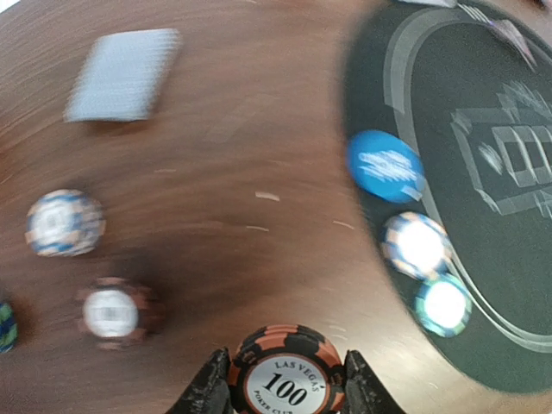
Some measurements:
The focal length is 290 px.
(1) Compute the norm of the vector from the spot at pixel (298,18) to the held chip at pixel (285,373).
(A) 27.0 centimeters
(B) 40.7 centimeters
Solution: (A)
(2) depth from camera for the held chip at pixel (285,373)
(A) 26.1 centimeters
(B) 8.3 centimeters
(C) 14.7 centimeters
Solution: (B)
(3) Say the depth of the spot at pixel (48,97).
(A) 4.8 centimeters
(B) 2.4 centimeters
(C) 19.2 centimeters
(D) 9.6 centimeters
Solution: (C)
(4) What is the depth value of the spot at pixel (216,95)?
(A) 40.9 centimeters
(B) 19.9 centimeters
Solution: (B)
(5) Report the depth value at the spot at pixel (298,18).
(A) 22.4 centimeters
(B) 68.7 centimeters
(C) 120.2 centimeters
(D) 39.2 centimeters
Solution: (A)
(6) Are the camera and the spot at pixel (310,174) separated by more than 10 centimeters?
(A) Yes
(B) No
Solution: (A)
